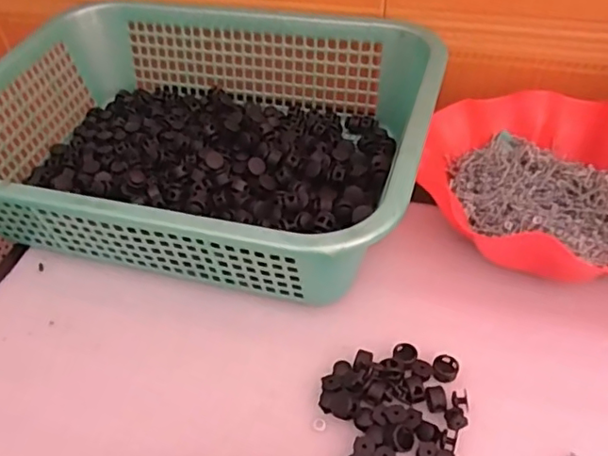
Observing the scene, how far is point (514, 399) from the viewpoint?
375 millimetres

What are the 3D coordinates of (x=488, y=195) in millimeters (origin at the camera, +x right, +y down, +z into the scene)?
(147, -25, 473)

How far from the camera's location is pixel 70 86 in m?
0.61

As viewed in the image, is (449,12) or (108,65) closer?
(449,12)

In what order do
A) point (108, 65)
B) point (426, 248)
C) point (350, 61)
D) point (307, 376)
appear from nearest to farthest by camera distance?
point (307, 376), point (426, 248), point (350, 61), point (108, 65)

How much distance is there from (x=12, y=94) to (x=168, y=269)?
0.797 feet

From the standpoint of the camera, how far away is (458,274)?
0.44 meters

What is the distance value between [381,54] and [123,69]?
28.0 cm

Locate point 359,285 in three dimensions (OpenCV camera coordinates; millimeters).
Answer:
(42, 45, 440)

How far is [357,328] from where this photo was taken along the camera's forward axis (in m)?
0.42

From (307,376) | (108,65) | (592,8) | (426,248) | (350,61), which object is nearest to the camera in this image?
(307,376)

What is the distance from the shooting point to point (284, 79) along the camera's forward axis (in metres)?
0.61

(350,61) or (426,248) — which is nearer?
(426,248)

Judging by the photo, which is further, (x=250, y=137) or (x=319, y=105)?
(x=319, y=105)

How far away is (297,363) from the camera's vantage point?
15.75 inches

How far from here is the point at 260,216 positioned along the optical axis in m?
0.46

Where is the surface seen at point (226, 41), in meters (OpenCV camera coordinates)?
(-0.080, -0.189, 0.606)

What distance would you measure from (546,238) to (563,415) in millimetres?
112

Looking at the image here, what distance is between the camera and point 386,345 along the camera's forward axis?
403mm

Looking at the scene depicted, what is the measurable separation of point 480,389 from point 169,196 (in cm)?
29.6

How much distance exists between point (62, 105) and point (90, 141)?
5.6 cm

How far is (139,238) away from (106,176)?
14.4 centimetres

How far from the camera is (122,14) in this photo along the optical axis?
2.023 ft
